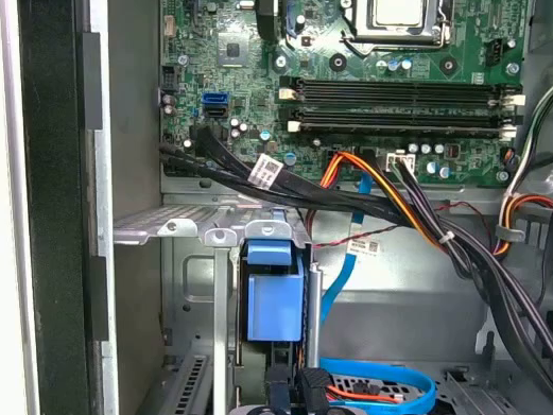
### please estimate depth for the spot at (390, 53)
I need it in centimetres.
29.2 cm

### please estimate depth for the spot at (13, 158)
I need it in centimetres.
31.8 cm

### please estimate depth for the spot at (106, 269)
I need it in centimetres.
15.0 cm

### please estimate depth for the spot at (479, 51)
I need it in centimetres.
29.3 cm

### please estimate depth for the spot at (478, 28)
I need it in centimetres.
29.1 cm

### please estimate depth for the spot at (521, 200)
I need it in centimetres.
28.0 cm

